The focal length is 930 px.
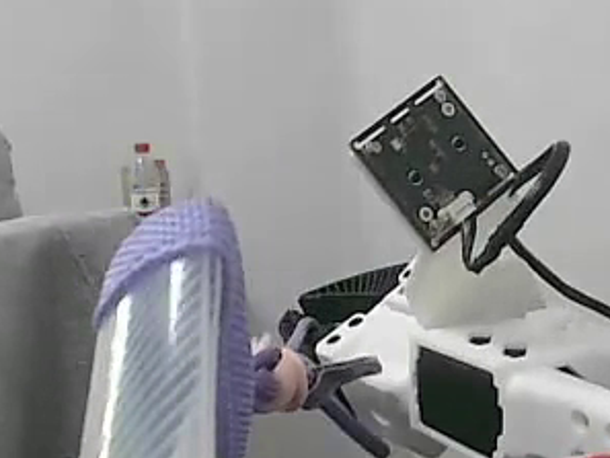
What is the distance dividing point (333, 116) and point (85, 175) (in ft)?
1.806

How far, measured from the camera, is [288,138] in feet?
6.611

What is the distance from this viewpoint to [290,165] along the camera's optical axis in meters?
2.015

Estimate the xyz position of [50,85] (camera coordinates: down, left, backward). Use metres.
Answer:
(-0.310, 0.545, -1.952)

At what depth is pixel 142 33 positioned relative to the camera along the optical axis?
6.510 feet

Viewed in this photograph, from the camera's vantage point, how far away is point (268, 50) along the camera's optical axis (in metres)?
2.008

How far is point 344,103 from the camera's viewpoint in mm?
2019

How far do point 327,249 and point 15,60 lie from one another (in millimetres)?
778

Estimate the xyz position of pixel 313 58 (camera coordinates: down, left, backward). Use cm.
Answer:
(-36.5, -1.8, -202.0)

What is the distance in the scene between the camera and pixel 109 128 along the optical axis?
6.536ft

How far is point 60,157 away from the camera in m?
1.972

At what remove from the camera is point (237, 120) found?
2.009m

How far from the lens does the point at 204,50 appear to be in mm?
1991

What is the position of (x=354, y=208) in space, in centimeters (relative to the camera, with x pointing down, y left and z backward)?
(-4.3, -10.2, -200.2)
